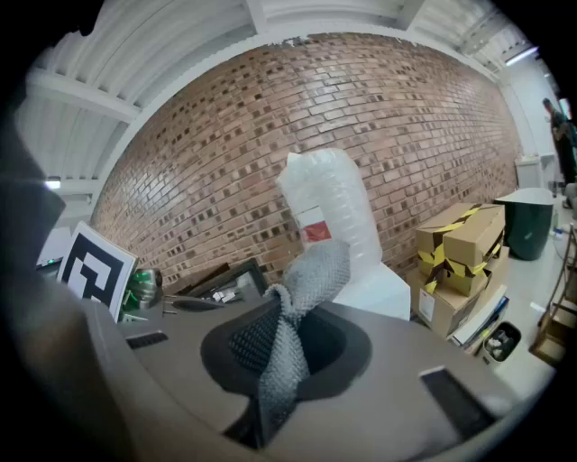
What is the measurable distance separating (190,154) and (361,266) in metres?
1.053

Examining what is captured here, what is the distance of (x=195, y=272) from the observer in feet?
2.609

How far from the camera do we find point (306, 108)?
1.925 ft

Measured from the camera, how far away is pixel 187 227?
2.462 ft

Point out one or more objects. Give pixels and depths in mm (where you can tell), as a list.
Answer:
- bottle (331,209): 350 mm
- cloth (305,281)

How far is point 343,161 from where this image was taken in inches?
13.48

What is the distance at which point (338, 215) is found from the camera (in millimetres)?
349

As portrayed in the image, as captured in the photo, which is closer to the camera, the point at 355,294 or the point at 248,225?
the point at 355,294

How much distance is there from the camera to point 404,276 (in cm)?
68.6

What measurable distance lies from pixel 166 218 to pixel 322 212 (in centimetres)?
103.1

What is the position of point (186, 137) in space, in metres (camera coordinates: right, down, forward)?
(-0.670, -0.591, 0.657)

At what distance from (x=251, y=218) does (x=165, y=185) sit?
70.1 centimetres

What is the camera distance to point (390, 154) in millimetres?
587

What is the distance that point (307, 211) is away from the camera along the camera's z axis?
0.372 metres

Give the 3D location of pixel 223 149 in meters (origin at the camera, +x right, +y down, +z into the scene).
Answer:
(-0.372, -0.445, 0.655)

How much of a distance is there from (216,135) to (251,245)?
2.204 feet

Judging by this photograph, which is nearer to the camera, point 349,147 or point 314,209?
point 314,209
